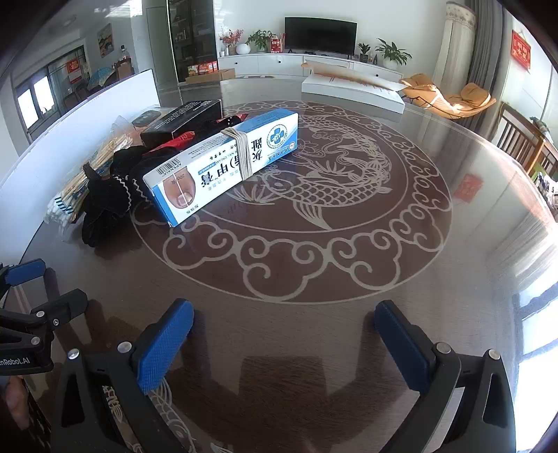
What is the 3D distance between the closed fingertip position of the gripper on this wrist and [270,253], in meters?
0.030

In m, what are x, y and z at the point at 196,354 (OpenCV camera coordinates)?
(-0.047, 0.063, 0.098)

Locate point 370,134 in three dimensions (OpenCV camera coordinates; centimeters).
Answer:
(11.5, -13.8, 24.2)

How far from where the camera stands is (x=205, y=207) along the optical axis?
16.0 centimetres

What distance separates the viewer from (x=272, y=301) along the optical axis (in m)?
0.118

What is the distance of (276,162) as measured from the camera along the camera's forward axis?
0.195 metres

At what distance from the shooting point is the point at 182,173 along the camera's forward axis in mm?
127

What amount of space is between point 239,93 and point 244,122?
280 millimetres

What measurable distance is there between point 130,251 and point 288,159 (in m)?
0.163

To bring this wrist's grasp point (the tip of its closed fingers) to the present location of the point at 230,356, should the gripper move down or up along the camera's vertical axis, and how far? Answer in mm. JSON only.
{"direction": "down", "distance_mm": 25}

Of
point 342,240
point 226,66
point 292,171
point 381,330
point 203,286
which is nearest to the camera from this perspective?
point 381,330

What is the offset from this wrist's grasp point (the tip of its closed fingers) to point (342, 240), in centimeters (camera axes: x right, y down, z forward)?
(4.0, -3.6, 1.3)

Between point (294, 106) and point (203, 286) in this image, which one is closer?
point (203, 286)

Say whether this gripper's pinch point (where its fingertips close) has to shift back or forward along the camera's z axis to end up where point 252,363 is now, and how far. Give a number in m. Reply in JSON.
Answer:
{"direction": "back", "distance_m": 0.032}

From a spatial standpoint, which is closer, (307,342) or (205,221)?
(307,342)

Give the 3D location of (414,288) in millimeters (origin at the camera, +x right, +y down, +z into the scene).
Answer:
(86, 32, 120)

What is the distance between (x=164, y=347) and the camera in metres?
0.073

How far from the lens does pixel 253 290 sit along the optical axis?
0.399 feet

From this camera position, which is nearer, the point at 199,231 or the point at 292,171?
the point at 199,231

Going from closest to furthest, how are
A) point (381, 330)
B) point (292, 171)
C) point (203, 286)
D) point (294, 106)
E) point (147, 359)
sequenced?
1. point (147, 359)
2. point (381, 330)
3. point (203, 286)
4. point (292, 171)
5. point (294, 106)

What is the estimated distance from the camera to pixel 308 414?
8.0 centimetres

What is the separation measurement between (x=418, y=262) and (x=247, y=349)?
0.126m

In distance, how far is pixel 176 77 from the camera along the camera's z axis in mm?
2371

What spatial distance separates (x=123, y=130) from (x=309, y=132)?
259 mm

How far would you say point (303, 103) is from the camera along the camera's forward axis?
305 mm

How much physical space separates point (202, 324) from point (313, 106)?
335mm

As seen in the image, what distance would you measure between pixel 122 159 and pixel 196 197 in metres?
0.096
